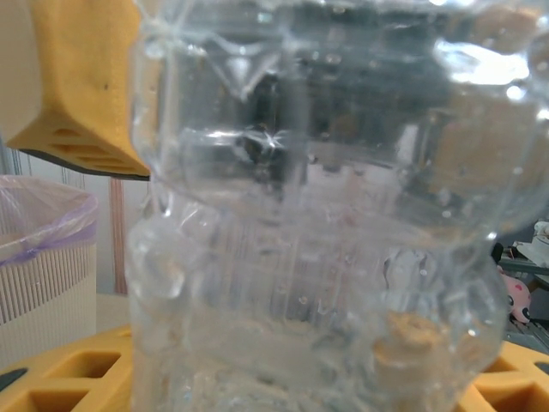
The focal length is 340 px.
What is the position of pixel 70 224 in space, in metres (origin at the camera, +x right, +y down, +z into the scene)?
(-0.255, 0.026, 0.423)

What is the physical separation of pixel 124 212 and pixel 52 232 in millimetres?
373

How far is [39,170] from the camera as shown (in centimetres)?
73.8

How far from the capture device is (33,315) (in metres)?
0.413

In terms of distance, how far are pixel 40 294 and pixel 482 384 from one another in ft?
1.598

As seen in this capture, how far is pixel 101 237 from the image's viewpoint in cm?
79.2

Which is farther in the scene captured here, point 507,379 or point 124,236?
point 124,236

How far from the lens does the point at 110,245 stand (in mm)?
798

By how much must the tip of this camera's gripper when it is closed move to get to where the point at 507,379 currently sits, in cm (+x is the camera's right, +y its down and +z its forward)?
(4.0, -0.4, -3.7)

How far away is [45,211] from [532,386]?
656 mm

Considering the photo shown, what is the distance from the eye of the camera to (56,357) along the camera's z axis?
0.221ft

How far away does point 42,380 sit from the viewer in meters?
0.060

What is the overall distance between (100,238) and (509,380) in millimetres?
863

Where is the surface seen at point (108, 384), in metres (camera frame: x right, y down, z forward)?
(-0.029, 0.032, 0.059)

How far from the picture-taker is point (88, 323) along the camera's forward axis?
527 mm

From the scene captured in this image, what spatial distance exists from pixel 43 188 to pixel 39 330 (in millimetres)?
235

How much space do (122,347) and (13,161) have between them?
855mm

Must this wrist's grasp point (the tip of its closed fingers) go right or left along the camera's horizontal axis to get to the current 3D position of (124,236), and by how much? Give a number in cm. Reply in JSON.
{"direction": "left", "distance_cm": 34.8}

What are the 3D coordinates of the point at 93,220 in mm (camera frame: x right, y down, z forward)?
(-248, 23, 466)

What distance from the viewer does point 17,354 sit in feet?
1.351

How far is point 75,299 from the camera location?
47.3cm
